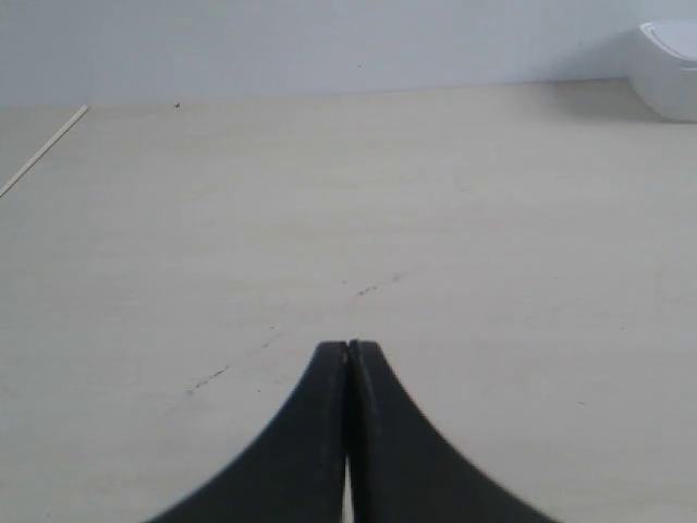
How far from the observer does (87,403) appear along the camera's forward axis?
32.2cm

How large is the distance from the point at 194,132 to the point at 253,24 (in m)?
0.140

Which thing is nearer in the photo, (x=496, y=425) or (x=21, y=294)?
(x=496, y=425)

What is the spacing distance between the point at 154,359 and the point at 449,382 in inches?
7.33

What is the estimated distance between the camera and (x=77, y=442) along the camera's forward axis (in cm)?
30.1

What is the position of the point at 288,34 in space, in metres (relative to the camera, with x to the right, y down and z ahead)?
(-0.067, -0.233, 0.618)

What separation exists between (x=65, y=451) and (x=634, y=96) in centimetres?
62.0

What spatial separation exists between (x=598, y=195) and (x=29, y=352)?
0.444 meters

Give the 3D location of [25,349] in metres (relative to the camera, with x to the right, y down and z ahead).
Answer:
(-0.214, 0.075, 0.362)

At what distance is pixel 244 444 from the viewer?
292 millimetres

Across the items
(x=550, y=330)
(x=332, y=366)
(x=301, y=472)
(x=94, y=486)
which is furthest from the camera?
(x=550, y=330)

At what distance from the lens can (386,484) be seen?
0.218ft

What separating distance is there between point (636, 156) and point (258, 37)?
16.48 inches

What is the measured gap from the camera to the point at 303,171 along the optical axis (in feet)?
1.715

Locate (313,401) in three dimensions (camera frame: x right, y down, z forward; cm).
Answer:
(-0.6, 2.7, 8.9)

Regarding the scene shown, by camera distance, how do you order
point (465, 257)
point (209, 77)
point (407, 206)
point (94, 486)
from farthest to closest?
point (209, 77) > point (407, 206) > point (465, 257) > point (94, 486)

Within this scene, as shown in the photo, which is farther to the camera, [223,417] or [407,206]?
[407,206]

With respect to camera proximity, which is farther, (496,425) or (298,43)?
(298,43)

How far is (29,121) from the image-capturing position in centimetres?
66.9

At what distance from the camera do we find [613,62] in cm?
62.7

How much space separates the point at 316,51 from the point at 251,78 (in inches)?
3.47

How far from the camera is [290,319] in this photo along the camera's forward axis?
0.364 meters

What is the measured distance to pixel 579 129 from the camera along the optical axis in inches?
21.49
